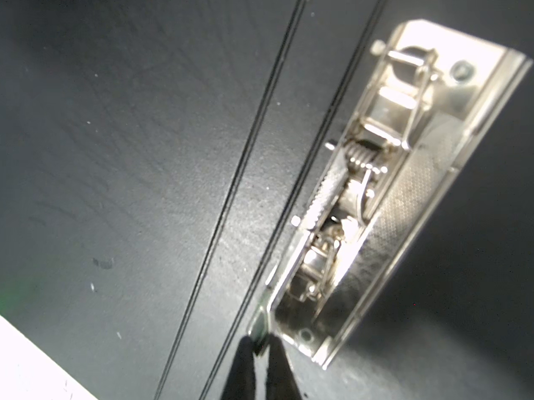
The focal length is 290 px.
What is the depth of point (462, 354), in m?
0.09
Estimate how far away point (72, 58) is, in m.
0.11
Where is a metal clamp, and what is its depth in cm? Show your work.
Location: (389, 189)
Endpoints: (259, 341), (465, 33)
Size in pixels = √((465 - 259)² + (341 - 33)²) = 371 px
Physical size ≈ 10.4 cm
Depth = focal length × physical size / size in pixels = 290 × 10.4 / 371 = 8.1 cm
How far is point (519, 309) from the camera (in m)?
0.08
